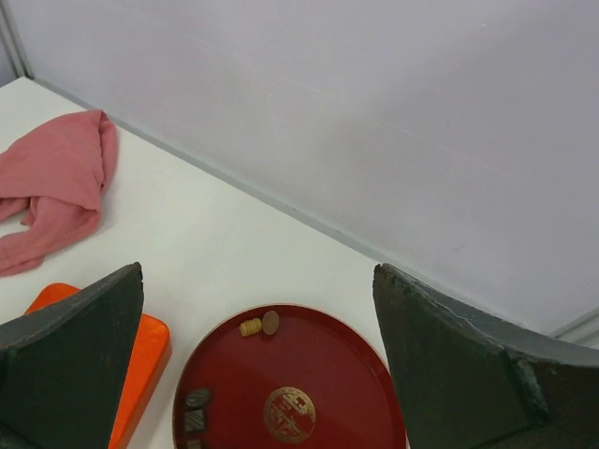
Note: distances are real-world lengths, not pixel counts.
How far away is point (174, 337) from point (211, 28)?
461mm

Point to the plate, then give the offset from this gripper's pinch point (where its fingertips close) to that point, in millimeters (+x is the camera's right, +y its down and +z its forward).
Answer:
[315, 365], offset (38, 184, 433)

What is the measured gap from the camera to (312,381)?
56.6 centimetres

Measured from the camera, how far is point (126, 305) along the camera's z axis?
0.13 meters

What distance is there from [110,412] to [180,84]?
67.3cm

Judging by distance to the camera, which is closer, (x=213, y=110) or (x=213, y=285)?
(x=213, y=285)

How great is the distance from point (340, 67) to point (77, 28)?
20.14 inches

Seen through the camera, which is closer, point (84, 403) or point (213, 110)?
point (84, 403)

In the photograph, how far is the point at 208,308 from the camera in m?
0.60

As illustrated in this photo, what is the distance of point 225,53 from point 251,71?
0.05m

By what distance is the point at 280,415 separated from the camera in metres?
0.53

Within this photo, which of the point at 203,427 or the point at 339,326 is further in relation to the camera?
the point at 339,326

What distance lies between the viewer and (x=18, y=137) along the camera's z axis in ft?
2.39

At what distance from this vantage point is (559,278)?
24.88 inches

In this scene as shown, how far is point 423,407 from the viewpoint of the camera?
4.23 inches

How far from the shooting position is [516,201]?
580mm

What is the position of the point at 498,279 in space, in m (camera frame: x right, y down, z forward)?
(0.318, 0.088, 0.683)

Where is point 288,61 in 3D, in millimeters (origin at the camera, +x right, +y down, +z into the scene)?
(-17, -234, 581)
